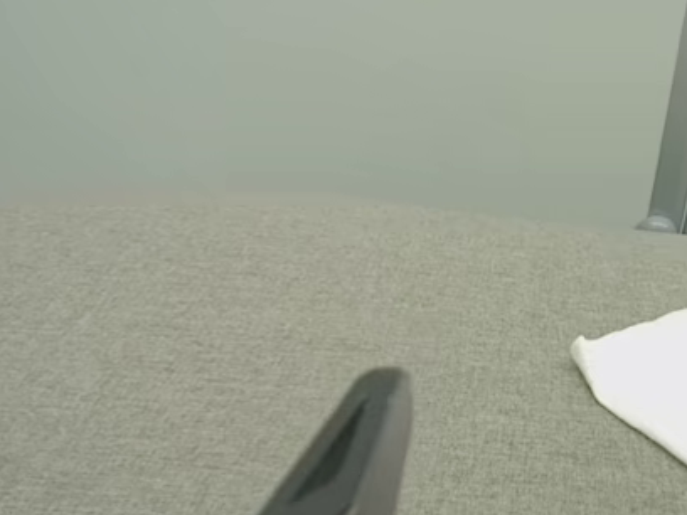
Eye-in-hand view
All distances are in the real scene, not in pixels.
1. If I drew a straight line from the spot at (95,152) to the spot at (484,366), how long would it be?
approximately 60.6 centimeters
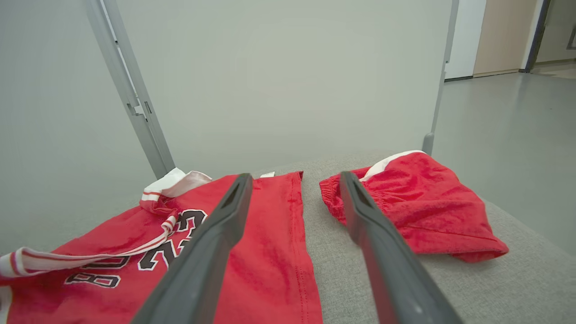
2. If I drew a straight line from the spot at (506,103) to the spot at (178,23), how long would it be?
approximately 291.2 centimeters
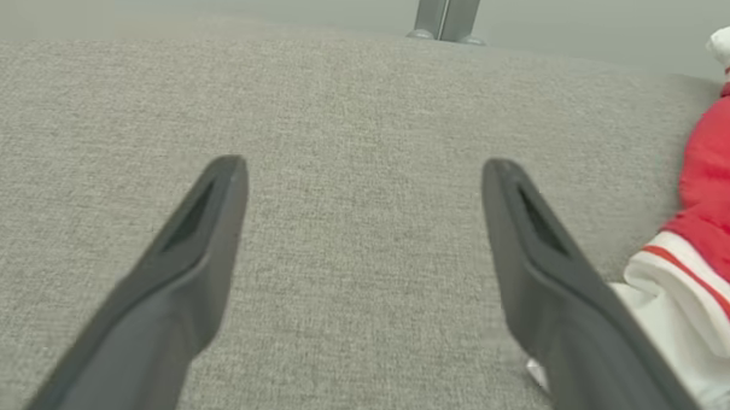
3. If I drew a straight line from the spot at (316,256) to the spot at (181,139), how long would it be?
approximately 9.4 centimeters
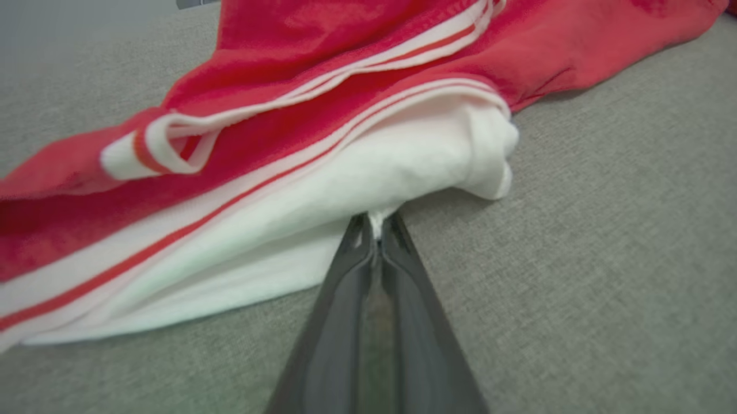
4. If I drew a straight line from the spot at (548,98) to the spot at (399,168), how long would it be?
approximately 10.5 centimeters
